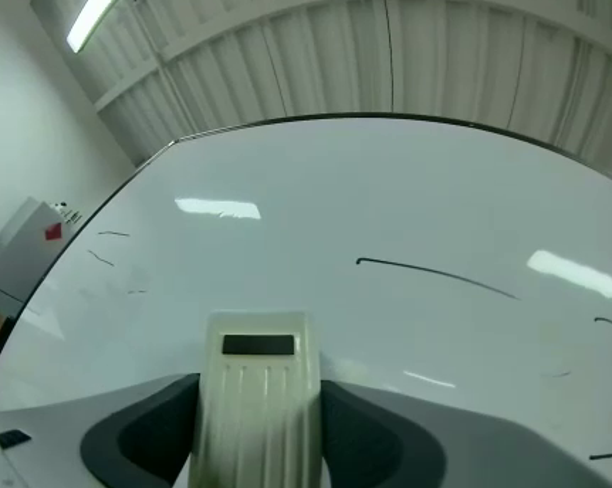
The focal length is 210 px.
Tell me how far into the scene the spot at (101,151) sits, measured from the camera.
approximately 181.3 cm
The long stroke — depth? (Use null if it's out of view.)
approximately 13.8 cm
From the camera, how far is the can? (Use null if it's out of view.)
null
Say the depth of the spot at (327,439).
approximately 6.6 cm
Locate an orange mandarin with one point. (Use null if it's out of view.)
null
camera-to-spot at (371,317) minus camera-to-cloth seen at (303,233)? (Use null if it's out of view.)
null
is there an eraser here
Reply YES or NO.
YES
